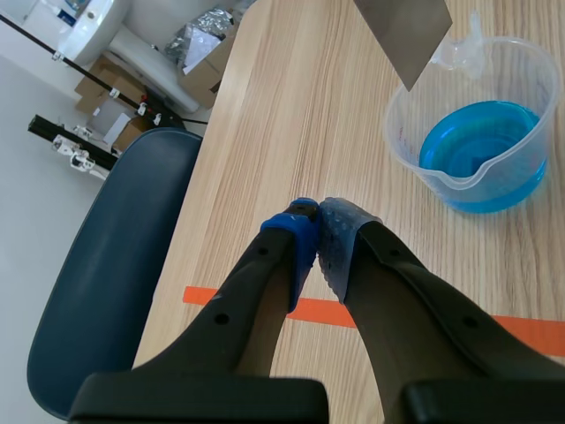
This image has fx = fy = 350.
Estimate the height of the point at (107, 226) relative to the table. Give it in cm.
approximately 5 cm
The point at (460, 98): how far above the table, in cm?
approximately 5 cm
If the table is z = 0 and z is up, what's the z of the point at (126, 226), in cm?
approximately 3 cm
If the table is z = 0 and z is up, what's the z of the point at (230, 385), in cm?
approximately 23 cm
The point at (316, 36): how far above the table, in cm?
approximately 0 cm
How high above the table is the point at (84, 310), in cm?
approximately 4 cm
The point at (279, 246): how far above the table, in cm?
approximately 19 cm
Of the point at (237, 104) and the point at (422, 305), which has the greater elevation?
the point at (422, 305)
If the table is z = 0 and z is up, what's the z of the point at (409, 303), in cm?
approximately 18 cm
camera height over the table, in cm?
approximately 26 cm
